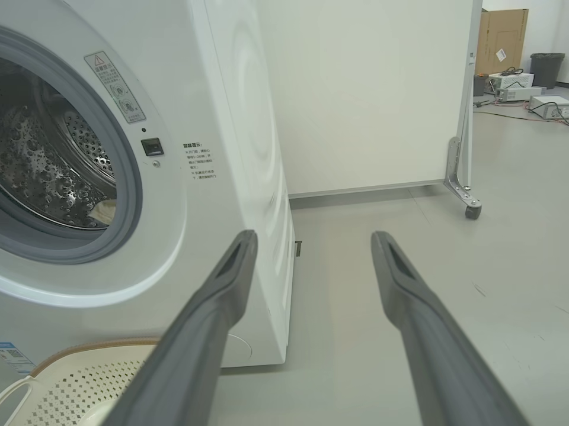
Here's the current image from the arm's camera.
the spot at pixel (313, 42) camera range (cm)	77.7
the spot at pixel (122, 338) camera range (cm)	51.3
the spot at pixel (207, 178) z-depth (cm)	35.2
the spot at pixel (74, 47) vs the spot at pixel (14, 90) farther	spot at pixel (14, 90)
